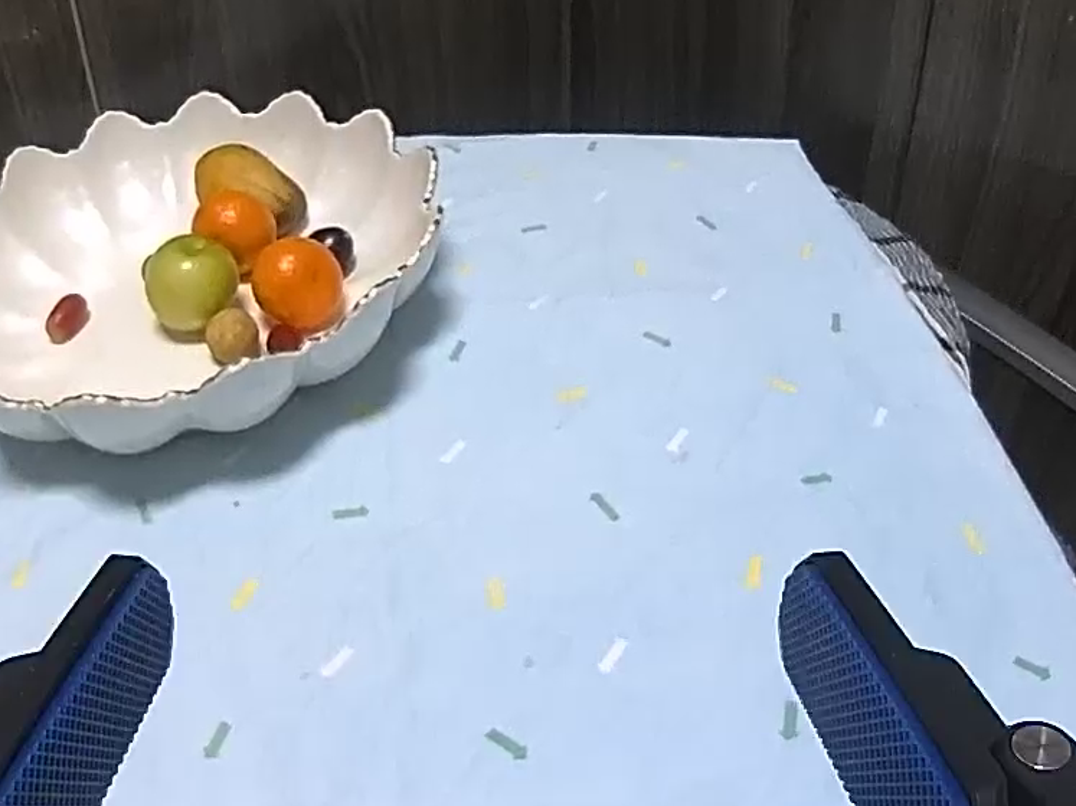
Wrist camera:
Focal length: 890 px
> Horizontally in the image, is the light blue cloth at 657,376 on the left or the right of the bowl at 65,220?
right
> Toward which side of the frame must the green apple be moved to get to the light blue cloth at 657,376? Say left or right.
right
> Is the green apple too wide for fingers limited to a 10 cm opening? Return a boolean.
false
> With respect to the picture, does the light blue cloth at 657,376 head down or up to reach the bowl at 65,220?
up
